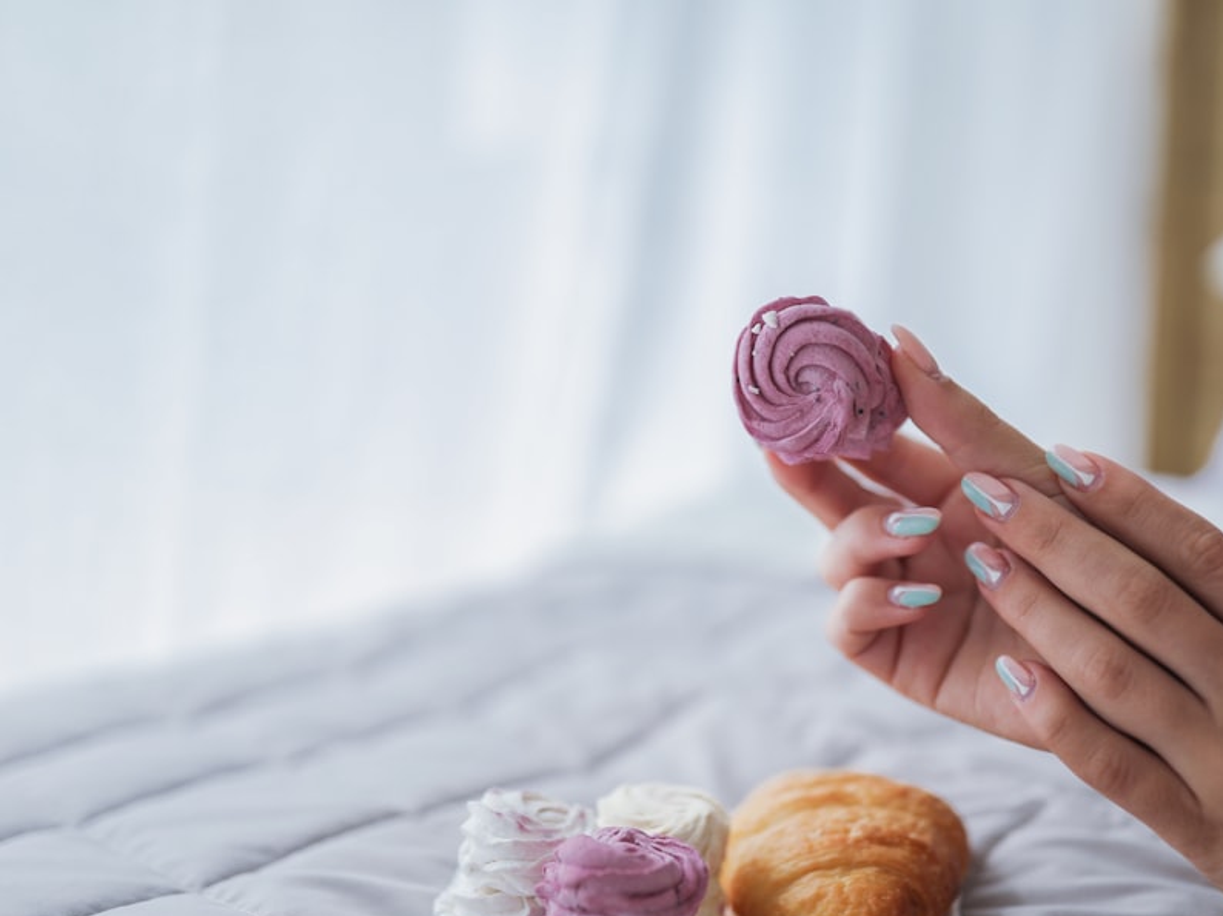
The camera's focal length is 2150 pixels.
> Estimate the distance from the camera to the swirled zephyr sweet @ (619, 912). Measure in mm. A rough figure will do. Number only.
688
